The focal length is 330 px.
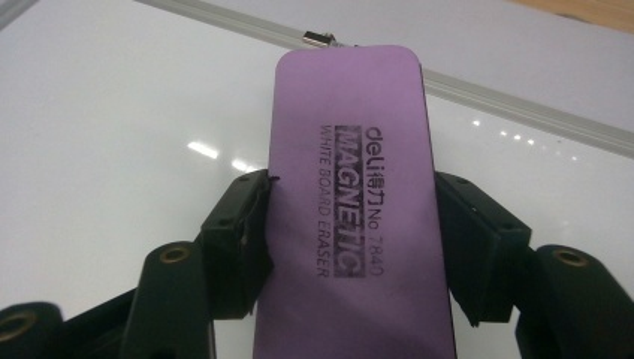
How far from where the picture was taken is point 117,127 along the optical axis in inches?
7.32

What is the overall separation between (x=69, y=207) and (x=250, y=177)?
13.2 centimetres

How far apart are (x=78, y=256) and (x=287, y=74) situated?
0.449ft

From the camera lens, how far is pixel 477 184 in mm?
171

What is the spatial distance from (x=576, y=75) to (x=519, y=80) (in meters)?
0.041

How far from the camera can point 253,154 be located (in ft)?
0.584

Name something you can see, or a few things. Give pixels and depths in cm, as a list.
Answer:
- purple whiteboard eraser (359, 202): 8.5 cm

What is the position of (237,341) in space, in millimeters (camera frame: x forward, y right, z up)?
(136, -33, -68)

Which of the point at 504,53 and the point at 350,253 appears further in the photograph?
the point at 504,53

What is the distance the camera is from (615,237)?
0.524 ft

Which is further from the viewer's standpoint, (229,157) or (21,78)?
(21,78)

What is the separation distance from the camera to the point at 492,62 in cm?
22.2

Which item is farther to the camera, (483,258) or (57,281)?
(57,281)

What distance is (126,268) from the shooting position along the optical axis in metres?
0.151

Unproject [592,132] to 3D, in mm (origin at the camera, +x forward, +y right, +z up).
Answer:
(186, 160, 27)

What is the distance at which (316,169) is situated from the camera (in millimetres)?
89

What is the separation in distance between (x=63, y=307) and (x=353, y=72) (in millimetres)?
160

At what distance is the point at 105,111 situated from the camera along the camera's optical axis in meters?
0.191
